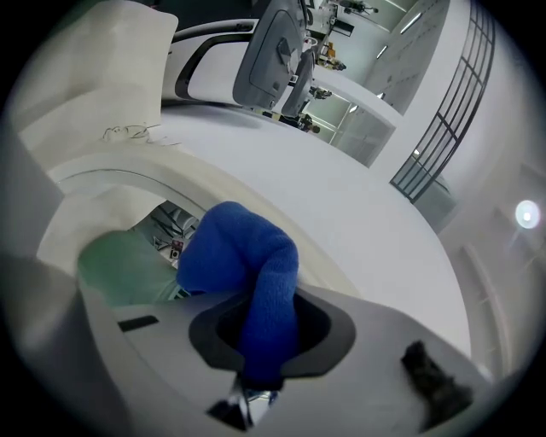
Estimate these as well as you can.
<question>Need depth of the spot at pixel <313, 271> from the camera.</question>
<answer>I'd estimate 10.1 centimetres.</answer>
<question>I want to know how far the cloth at <252, 265> is from the camera.</question>
<answer>The cloth at <252, 265> sits about 10.0 centimetres away.</answer>
<question>What's the z-distance of the spot at pixel <209, 202> from the camera?</question>
<answer>Roughly 13.2 centimetres from the viewpoint.</answer>
<question>Checking: how far is the spot at pixel <293, 255> from my camera right now?</question>
<answer>Somewhere near 9.7 centimetres.</answer>
<question>Report the depth value at the spot at pixel <268, 215>.</question>
<answer>Its depth is about 12.9 centimetres.</answer>
<question>Need the farther of the spot at pixel <270, 285> and the spot at pixel <317, 266> from the camera.</question>
<answer>That's the spot at pixel <317, 266>.</answer>
